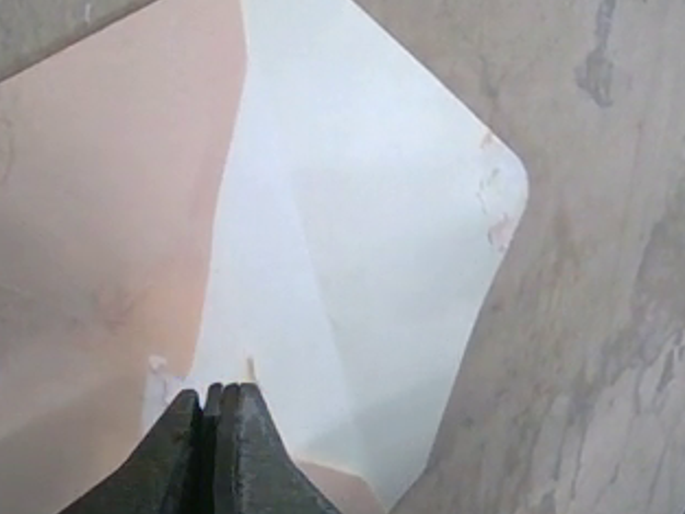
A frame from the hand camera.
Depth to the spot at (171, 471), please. 103 mm
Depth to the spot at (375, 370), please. 254 mm
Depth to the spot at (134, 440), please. 188 mm
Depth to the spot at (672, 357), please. 456 mm
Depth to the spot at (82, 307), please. 173 mm
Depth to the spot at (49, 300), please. 167 mm
